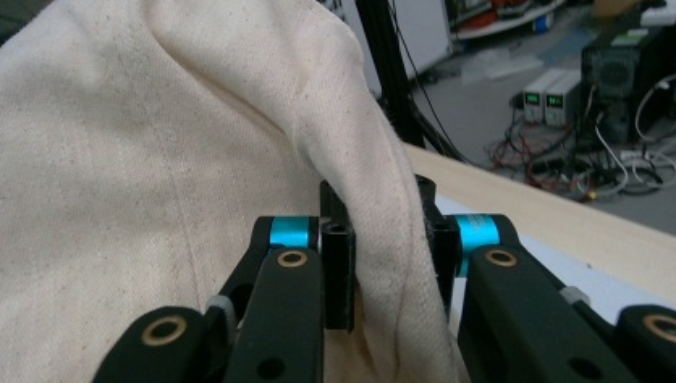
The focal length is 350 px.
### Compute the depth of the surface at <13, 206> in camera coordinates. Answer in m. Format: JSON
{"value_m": 0.148}

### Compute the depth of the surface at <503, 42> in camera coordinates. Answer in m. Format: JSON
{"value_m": 2.425}

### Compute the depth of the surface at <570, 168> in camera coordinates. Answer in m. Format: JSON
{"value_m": 1.274}

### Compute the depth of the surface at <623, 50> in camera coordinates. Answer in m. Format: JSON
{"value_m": 1.086}

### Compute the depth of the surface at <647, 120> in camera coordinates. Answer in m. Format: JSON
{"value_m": 1.212}

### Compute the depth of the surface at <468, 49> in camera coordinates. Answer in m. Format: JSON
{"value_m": 2.568}

